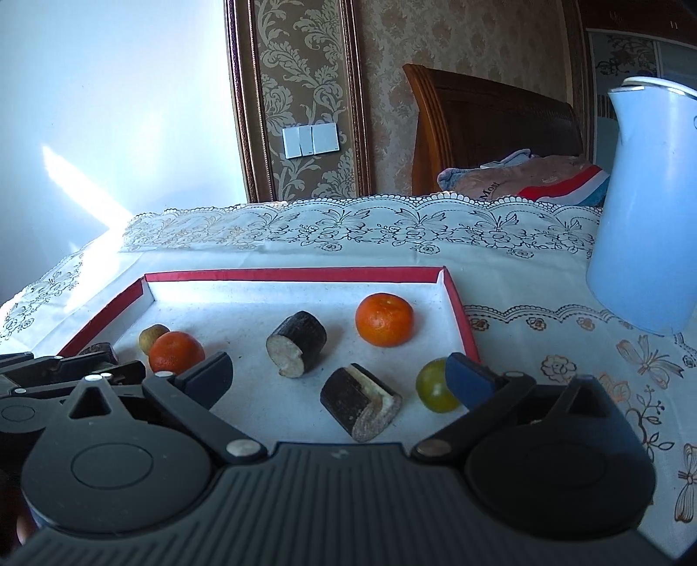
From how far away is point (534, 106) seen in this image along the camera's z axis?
1404 millimetres

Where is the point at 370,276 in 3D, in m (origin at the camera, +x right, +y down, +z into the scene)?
(0.028, 0.001, 0.283)

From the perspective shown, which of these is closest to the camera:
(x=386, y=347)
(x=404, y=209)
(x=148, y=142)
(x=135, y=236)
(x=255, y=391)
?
(x=255, y=391)

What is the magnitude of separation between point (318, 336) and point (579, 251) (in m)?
0.361

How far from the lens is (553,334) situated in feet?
0.727

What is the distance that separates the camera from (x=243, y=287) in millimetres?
303

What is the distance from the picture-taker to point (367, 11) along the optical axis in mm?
851

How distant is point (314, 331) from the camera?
0.219m

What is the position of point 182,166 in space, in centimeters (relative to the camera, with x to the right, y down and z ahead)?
(-42.8, -29.9, 78.8)

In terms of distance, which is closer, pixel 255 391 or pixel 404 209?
pixel 255 391

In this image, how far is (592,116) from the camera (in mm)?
2110

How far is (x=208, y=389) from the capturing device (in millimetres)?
102

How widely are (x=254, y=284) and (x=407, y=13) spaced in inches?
48.75

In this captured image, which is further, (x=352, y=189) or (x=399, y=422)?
(x=352, y=189)

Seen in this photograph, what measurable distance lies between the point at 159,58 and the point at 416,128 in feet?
3.067

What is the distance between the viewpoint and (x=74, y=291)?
0.373 metres

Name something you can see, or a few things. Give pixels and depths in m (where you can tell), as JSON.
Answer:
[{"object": "lace tablecloth", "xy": [349, 231]}, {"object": "pale blue jug", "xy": [645, 218]}, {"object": "green round fruit", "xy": [436, 385], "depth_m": 0.173}]

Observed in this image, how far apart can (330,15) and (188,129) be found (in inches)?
21.71
